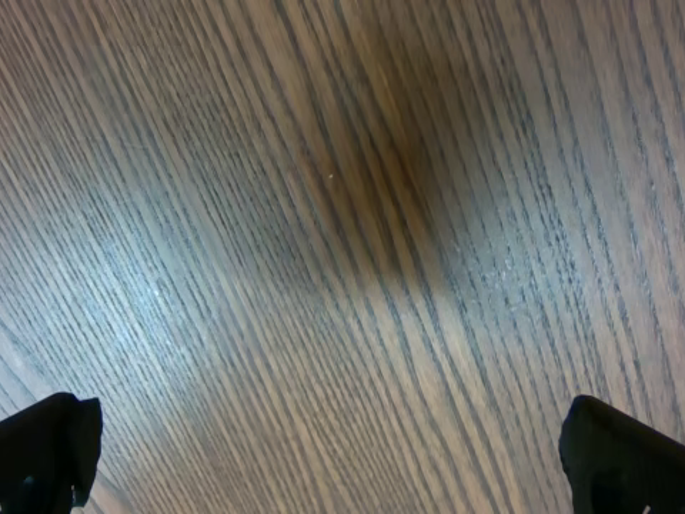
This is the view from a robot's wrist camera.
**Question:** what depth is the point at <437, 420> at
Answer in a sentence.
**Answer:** The point at <437, 420> sits about 18.0 centimeters away.

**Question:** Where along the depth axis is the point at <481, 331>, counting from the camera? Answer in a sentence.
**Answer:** I'd say 16.8 centimeters.

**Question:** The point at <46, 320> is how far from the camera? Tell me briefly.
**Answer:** 17.4 centimeters or so.

